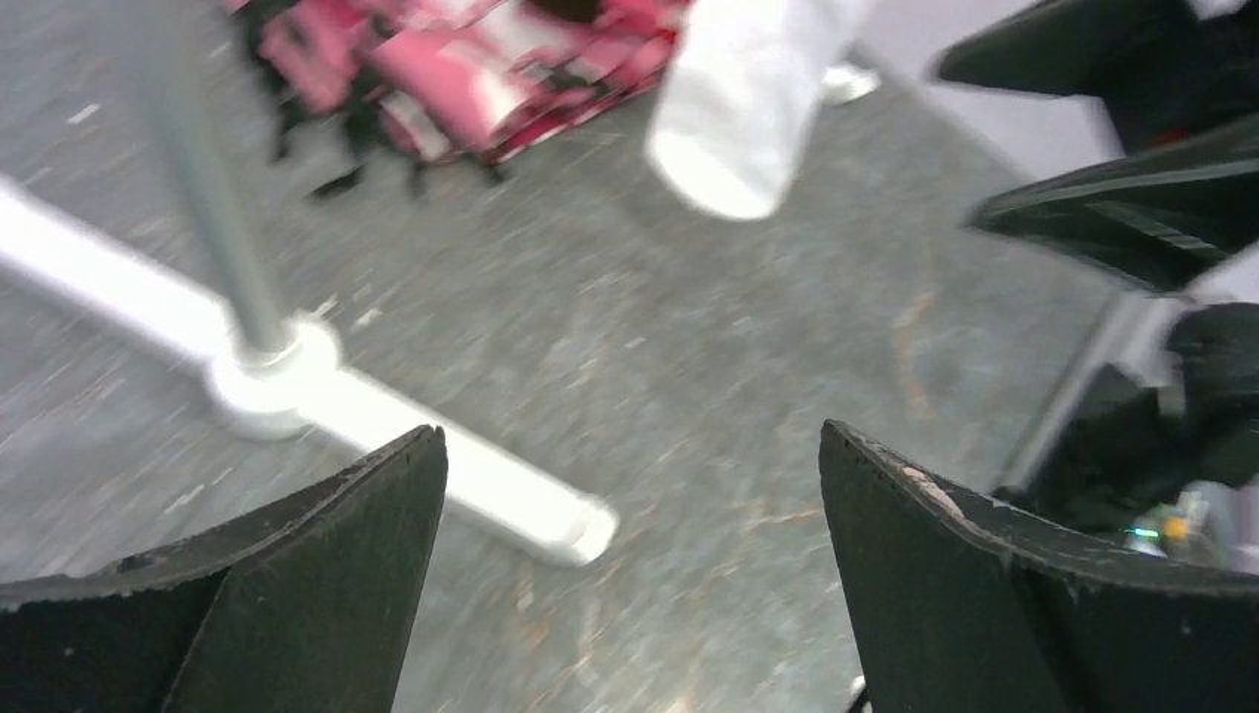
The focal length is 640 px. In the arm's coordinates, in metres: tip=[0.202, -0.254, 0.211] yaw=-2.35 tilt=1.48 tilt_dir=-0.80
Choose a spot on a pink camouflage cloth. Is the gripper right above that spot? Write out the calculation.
Pink camouflage cloth: pixel (452, 77)
Going straight down, the gripper lands at: (536, 624)
Offset right in the picture ~ -0.091 m
Offset up in the picture ~ 0.321 m
Picture right, in the arm's axes = (cos(yaw), sin(yaw)) = (cos(-2.35), sin(-2.35)) = (-0.703, -0.711)
Picture up, in the arm's axes = (-sin(yaw), cos(yaw)) = (0.711, -0.703)
Move = offset right * picture right + offset up * picture up = -0.091 * (-0.703, -0.711) + 0.321 * (0.711, -0.703) = (0.292, -0.161) m
New position = tip + move = (0.202, -0.254) + (0.292, -0.161) = (0.494, -0.415) m
Length of the move = sqrt(0.292**2 + (-0.161)**2) = 0.333 m
Lined up (within 0.02 m)? 0.333 >= 0.02, so no
